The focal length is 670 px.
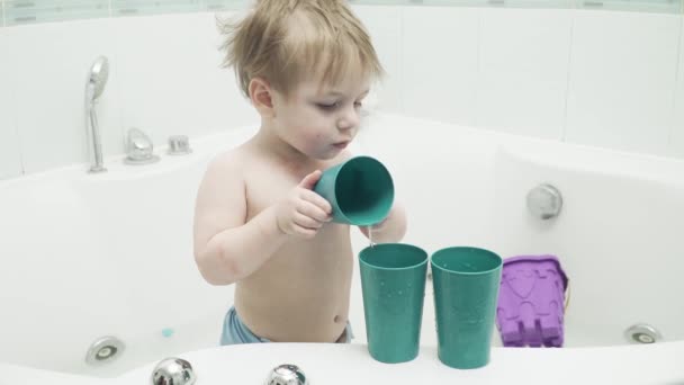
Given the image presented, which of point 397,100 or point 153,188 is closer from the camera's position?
point 153,188

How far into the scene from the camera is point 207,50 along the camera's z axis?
1.58 m

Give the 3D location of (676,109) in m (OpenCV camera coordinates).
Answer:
(0.63, -0.16, 1.27)

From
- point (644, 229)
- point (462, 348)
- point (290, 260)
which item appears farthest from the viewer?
point (644, 229)

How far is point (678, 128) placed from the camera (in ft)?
4.20

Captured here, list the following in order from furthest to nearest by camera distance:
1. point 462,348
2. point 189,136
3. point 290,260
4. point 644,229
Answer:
point 189,136
point 644,229
point 290,260
point 462,348

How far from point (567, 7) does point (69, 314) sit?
115 centimetres

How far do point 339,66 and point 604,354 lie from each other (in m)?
0.42

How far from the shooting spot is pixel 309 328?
3.11 ft

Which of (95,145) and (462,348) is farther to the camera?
(95,145)

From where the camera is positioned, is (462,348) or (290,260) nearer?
(462,348)

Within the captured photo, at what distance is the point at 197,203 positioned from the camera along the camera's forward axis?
88cm

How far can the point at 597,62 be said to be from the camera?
1342mm

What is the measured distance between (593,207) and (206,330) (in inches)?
33.4

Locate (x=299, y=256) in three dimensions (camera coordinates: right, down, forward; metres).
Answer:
(-0.06, 0.09, 0.92)

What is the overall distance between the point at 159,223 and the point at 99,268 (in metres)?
0.15

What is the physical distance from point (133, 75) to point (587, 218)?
0.99m

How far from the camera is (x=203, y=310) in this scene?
4.84 ft

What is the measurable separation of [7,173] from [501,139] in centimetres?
103

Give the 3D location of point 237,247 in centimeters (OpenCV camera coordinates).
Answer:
(-12, 6, 78)

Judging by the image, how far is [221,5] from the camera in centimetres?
160

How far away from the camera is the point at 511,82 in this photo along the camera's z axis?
4.90 ft

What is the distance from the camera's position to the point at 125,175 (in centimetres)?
137
